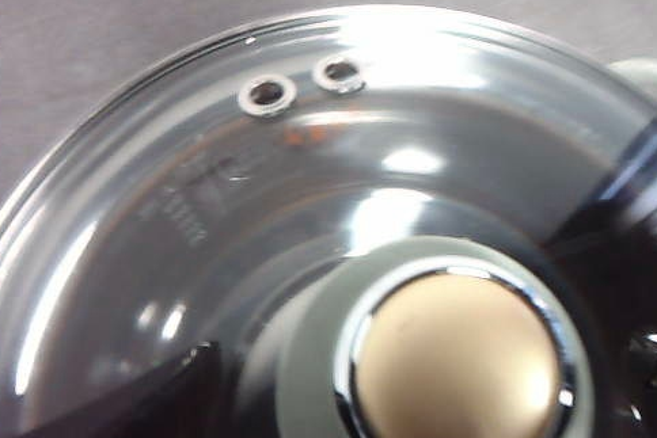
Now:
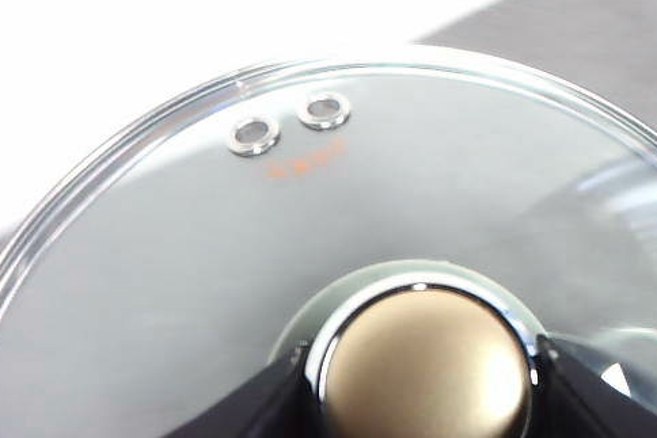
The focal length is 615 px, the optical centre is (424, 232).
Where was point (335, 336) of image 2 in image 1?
moved
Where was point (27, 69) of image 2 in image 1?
out of view
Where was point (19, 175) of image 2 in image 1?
out of view
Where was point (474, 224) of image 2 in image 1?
out of view
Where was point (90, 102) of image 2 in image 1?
out of view
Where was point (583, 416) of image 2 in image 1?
on the gripper
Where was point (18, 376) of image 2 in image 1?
out of view
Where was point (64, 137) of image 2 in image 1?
out of view
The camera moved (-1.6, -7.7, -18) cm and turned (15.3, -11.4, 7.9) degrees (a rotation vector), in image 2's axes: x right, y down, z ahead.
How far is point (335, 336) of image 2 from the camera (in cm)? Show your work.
Match in image 1: it moved, so can't triangulate
Depth by eye ~ 11.2 cm
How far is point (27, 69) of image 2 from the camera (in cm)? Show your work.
Match in image 1: out of view, so can't triangulate
Depth by eye ~ 57.6 cm
